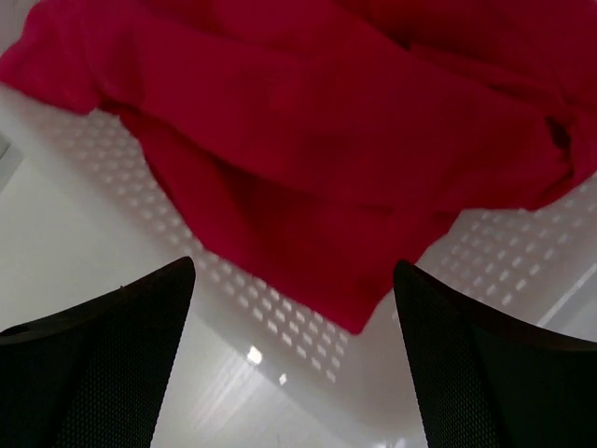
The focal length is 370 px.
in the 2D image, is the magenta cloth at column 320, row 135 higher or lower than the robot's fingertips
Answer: Higher.
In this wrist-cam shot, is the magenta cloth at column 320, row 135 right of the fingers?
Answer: Yep.
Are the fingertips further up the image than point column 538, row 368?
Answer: Yep.
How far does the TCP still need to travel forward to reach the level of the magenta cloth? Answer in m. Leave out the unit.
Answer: 0.097
